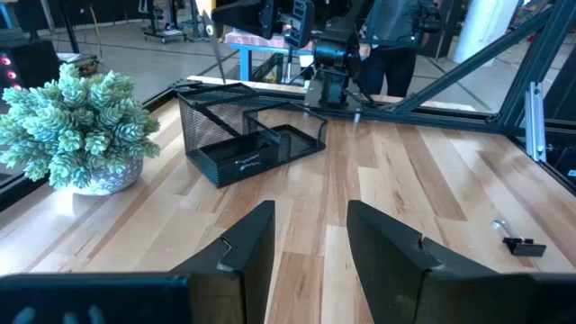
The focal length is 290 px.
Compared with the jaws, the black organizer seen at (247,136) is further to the left in the image.
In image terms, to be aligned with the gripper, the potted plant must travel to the right.
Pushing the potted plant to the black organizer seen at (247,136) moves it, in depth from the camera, farther
